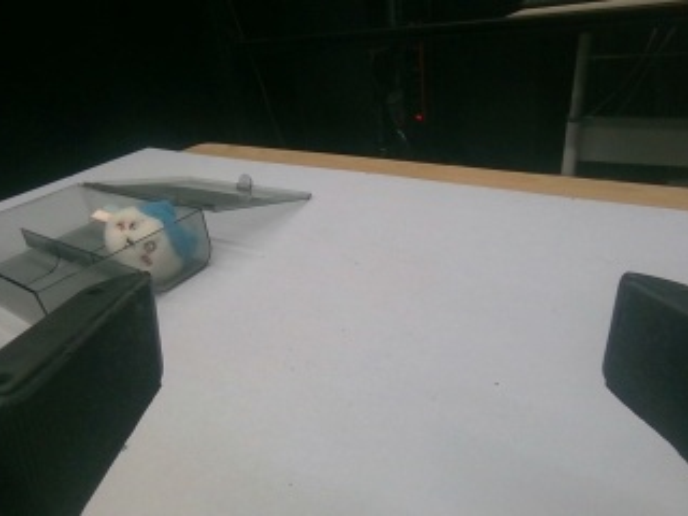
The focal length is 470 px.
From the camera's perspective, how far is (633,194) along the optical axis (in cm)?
42.2

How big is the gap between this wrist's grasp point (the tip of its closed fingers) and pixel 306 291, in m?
0.20

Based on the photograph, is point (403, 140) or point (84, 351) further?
point (403, 140)

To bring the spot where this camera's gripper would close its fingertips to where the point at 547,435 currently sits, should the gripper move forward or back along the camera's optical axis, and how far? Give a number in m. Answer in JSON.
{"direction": "forward", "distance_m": 0.080}

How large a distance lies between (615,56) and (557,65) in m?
0.25

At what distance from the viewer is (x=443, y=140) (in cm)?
213.2

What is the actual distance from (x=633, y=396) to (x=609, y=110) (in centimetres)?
202.4

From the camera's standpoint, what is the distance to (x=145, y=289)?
7.9 centimetres

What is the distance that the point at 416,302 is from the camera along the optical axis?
0.29 meters

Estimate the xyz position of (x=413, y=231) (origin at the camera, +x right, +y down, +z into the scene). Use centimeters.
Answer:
(5.4, -2.1, 37.0)

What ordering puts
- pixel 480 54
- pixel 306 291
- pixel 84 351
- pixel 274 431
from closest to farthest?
pixel 84 351, pixel 274 431, pixel 306 291, pixel 480 54

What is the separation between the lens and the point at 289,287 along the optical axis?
0.32 meters

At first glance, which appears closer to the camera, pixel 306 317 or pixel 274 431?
pixel 274 431

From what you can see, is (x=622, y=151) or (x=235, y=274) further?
(x=622, y=151)

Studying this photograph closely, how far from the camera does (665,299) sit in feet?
0.26

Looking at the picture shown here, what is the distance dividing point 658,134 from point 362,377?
1.63m

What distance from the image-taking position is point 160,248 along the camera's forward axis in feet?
1.02

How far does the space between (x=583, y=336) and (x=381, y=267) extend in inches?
5.22

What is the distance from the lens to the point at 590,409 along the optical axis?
0.661 ft

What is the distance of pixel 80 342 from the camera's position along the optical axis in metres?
0.06

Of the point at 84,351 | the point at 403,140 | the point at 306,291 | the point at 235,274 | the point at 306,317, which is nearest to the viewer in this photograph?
the point at 84,351

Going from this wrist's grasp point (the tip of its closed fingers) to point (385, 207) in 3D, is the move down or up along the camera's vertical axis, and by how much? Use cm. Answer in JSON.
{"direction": "up", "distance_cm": 5.3}

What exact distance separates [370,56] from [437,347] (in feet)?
5.74

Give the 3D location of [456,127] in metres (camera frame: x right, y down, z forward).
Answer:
(0.489, -0.566, 2.050)

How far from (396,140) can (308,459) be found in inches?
75.71

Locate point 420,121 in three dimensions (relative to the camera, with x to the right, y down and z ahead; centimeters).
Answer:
(35.2, -63.3, 217.8)

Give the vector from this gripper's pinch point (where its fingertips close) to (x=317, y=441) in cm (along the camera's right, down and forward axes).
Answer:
(-1.7, 7.1, 8.9)
